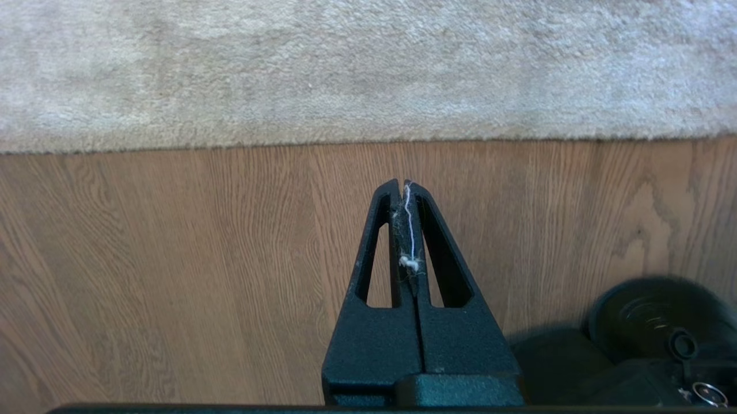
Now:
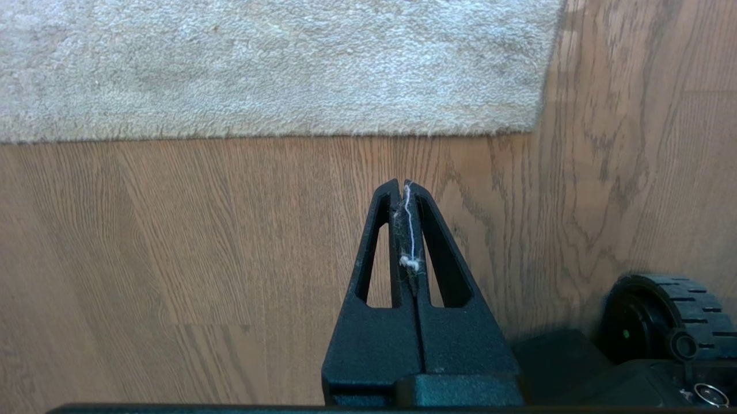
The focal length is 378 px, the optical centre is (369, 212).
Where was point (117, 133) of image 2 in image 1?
[318, 137]
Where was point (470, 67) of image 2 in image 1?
[706, 69]
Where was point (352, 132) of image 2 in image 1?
[566, 136]
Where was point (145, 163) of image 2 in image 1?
[337, 167]
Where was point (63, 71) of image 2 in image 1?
[277, 74]
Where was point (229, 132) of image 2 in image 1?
[435, 135]
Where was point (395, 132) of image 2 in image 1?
[612, 136]
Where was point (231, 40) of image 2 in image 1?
[458, 43]
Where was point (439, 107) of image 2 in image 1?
[667, 110]
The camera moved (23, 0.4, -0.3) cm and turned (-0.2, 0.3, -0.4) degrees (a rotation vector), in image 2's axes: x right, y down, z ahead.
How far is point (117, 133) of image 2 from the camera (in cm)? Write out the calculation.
Match in image 1: (318, 137)
Lens distortion: small
With the camera's turn undone = (318, 137) rotated by (0.2, -0.3, 0.4) degrees = (316, 135)
Shift in x = 316 - 117 = 199 px
Pixels from centre = 316 - 369 = -53 px
Depth = (focal length * move right - pixels from centre * move ahead) / shift = (378 * 23 - (-53) * (-0.3)) / 199 = (8694 - 15.9) / 199 = 8678.1 / 199 = 43.6 cm
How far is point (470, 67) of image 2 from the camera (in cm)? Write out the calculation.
Match in image 1: (706, 69)
Lens distortion: small
With the camera's turn undone = (706, 69) rotated by (0.2, -0.3, 0.4) degrees = (704, 71)
Shift in x = 704 - 470 = 234 px
Pixels from centre = 704 - 369 = 335 px
Depth = (focal length * move right - pixels from centre * move ahead) / shift = (378 * 23 - 335 * (-0.3)) / 234 = (8694 - (-100.5)) / 234 = 8794.5 / 234 = 37.6 cm
